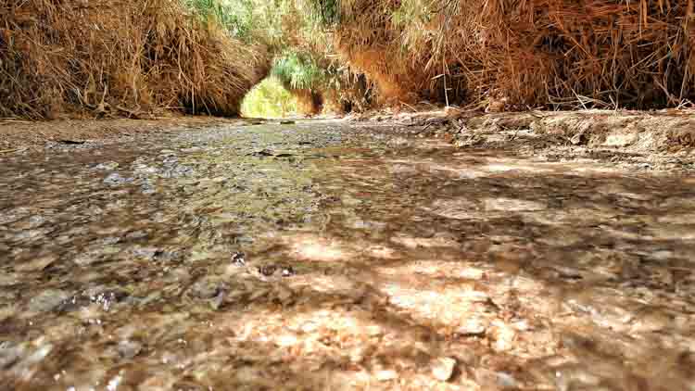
Are the camera and the wet rock at (37, 263) more than 1 m apart?
(1) No
(2) Yes
(1) No
Report the depth value at the spot at (124, 324).
(1) 0.696 m
(2) 1.065 m
(1) 0.696 m
Tell me the distance from the viewpoint to the spot at (169, 333).
(1) 0.691 m
(2) 1.303 m
(1) 0.691 m
Estimate the distance between the camera and the spot at (457, 329).
(1) 3.746 m
(2) 0.690 m
(3) 1.213 m
(4) 2.132 m
(2) 0.690 m
How far does the spot at (334, 328) lie from the point of view of this shot?
(1) 3.007 m
(2) 1.131 m
(3) 0.694 m
(4) 1.844 m
(3) 0.694 m
In three-dimensional space, how far apart are the wet rock at (37, 263) and the spot at (124, 324)?
(1) 0.357 m
(2) 0.516 m
(3) 0.248 m
(4) 0.172 m
(4) 0.172 m
Not the pixel distance, the real one: how far is the spot at (457, 329) from the spot at (334, 328)?
(1) 0.154 m
(2) 0.303 m
(3) 1.166 m
(4) 0.595 m
(1) 0.154 m
